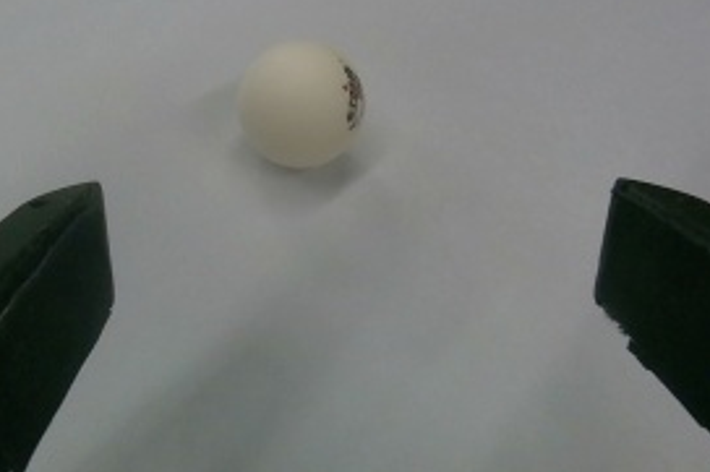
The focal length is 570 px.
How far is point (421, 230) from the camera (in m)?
0.180
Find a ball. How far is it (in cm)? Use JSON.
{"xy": [304, 103], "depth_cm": 16.2}
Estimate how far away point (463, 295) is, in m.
0.167
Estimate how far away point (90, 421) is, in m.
0.131
